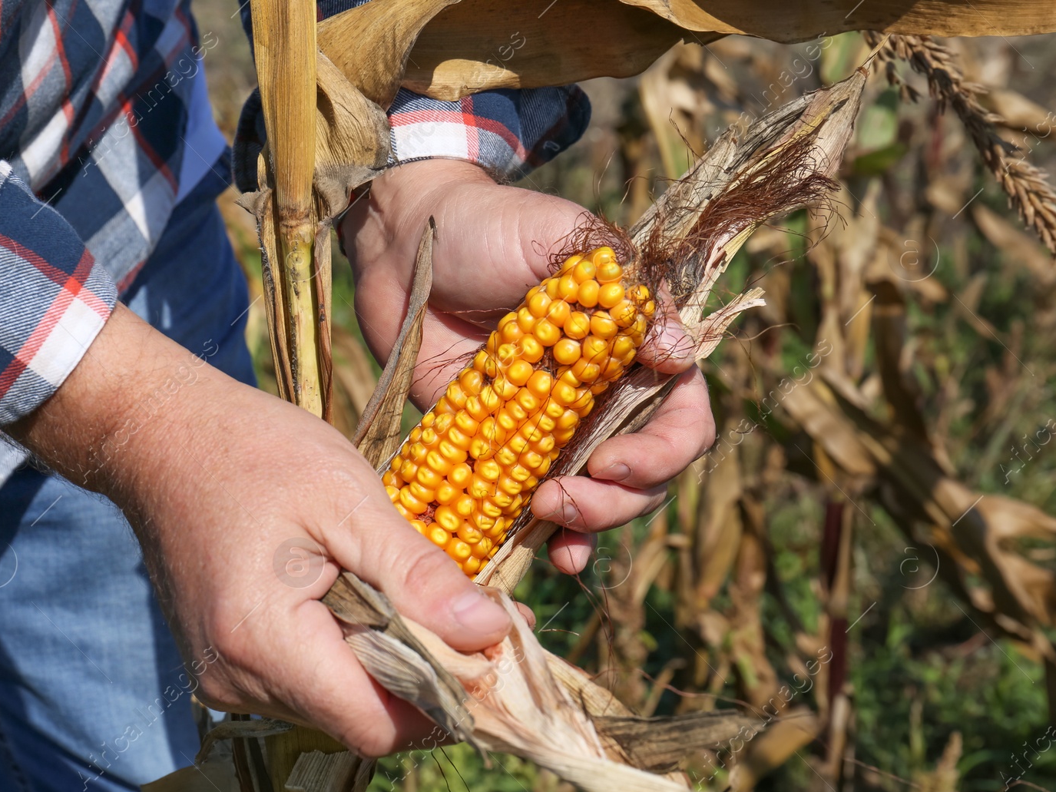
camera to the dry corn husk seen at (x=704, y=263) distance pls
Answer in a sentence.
It's 42.2 cm away.

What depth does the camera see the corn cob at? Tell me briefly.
38.4 cm from the camera.

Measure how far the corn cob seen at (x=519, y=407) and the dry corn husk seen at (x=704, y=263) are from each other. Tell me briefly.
Around 9.8 cm.

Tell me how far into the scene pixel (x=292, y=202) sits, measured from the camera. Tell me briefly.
About 39.3 cm.

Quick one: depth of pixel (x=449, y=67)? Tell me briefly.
Around 44.1 cm.

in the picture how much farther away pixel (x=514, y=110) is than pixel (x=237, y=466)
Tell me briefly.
By about 15.4 cm.

